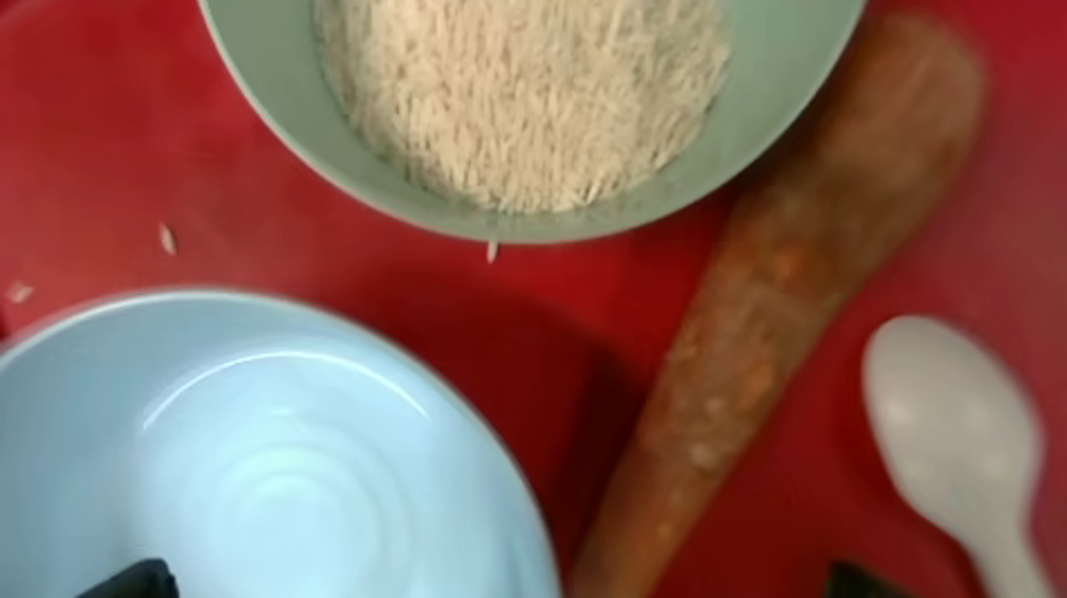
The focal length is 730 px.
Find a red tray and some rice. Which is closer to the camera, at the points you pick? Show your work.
Red tray: at (45, 128), depth ≈ 17.2 cm
Rice: at (525, 48), depth ≈ 15.2 cm
Depths: 15.2 < 17.2
Closer: rice
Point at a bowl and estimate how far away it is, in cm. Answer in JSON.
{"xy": [205, 431], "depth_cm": 16.3}
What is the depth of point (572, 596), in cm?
16.3
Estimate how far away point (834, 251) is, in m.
0.141
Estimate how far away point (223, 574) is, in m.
0.171
